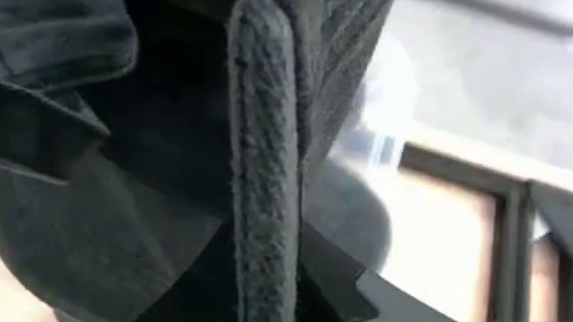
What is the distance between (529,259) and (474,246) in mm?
49

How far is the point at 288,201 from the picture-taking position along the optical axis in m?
0.06

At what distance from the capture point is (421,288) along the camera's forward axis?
15.44 inches

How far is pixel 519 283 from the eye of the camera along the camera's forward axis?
0.41m

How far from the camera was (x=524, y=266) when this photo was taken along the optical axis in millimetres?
424

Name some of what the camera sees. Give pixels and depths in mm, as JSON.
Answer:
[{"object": "dark grey hat", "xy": [265, 173], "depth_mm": 63}]

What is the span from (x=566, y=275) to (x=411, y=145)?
170 mm

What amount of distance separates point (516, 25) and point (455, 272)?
152.5cm

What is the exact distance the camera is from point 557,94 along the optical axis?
159.1 cm

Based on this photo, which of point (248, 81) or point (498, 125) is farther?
point (498, 125)

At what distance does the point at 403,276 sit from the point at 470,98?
4.115 ft

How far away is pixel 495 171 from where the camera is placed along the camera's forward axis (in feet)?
1.50

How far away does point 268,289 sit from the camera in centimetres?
6.6

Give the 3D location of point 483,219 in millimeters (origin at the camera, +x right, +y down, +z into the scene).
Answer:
(171, 51, 435)

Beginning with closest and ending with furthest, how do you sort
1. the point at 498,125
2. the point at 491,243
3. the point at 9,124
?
the point at 9,124 → the point at 491,243 → the point at 498,125

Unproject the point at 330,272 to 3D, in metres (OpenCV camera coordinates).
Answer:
(0.007, 0.018, 0.075)

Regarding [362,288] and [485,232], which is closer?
[362,288]

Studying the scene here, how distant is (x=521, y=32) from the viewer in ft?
5.49
